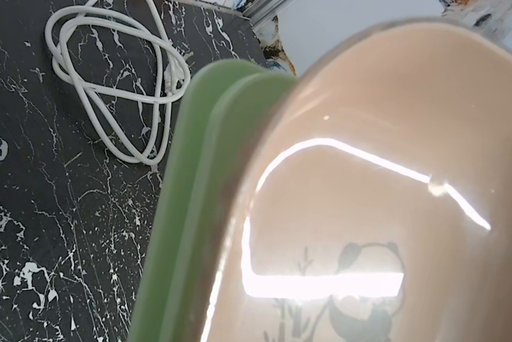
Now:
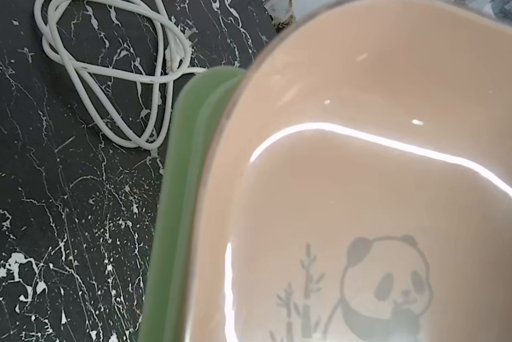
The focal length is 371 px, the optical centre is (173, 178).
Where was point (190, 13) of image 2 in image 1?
[185, 36]
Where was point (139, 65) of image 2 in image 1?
[140, 85]
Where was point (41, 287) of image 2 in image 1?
[52, 294]
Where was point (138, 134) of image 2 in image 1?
[140, 150]
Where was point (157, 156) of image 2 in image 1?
[157, 171]
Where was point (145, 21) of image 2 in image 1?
[145, 44]
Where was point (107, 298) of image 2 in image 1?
[112, 305]
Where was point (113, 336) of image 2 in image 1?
out of view
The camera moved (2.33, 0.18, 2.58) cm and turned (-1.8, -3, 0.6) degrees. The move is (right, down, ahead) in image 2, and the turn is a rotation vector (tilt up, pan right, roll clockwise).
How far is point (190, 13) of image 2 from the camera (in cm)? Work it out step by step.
In image 1: (185, 36)
Lens distortion: small, but non-square pixels can throw off triangulation
Depth by eye ≈ 56.6 cm
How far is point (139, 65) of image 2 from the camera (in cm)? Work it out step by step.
In image 1: (140, 85)
Lens distortion: small, but non-square pixels can throw off triangulation
Depth by eye ≈ 46.9 cm
